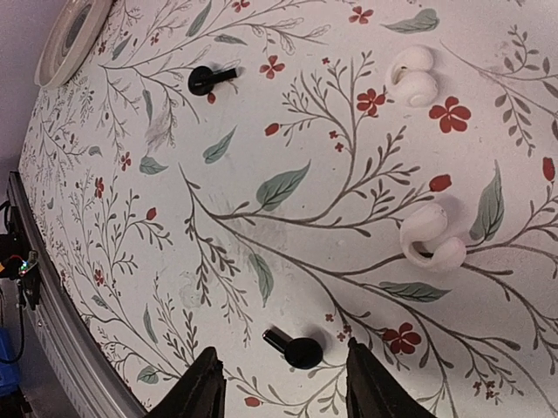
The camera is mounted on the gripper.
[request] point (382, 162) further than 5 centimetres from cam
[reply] yes
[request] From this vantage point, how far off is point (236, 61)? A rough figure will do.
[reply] 16 centimetres
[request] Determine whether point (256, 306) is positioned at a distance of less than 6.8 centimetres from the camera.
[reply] no
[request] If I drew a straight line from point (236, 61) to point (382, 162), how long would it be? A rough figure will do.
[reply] 10 centimetres
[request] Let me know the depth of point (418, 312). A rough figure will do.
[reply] 11 centimetres
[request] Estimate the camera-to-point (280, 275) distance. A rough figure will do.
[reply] 14 centimetres
